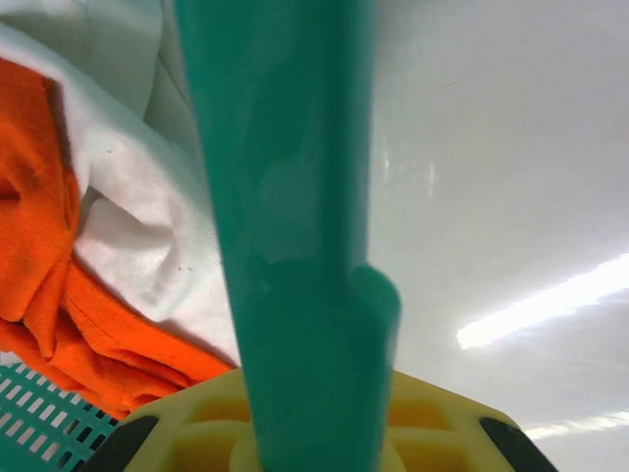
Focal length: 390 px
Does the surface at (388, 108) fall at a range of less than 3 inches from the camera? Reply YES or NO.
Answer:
NO
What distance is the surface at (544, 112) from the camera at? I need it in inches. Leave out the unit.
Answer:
4.6
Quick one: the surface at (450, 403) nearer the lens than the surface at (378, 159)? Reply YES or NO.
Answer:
YES
